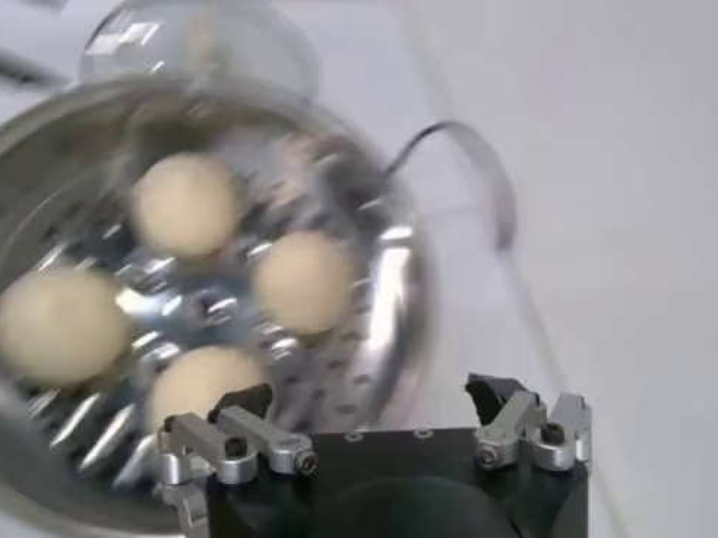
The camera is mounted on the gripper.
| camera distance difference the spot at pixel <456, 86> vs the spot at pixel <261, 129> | 0.348 m |
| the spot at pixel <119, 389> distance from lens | 0.305 m |
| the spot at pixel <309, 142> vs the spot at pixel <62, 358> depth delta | 0.085 m |
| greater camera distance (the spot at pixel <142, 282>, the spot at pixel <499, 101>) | the spot at pixel <499, 101> |
